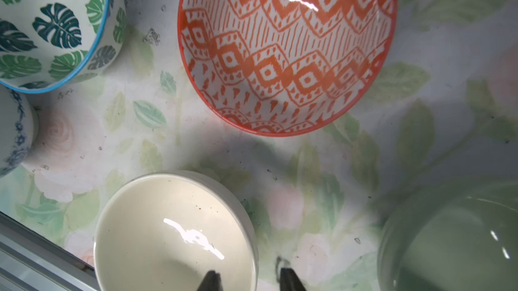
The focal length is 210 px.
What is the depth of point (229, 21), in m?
0.15
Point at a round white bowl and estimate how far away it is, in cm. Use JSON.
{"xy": [174, 226], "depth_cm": 19.4}
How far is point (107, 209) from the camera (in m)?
0.14
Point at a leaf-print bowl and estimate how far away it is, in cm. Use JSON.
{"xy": [44, 17], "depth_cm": 18.0}
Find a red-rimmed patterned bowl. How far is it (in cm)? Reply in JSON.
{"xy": [286, 32], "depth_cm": 15.7}
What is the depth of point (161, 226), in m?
0.19
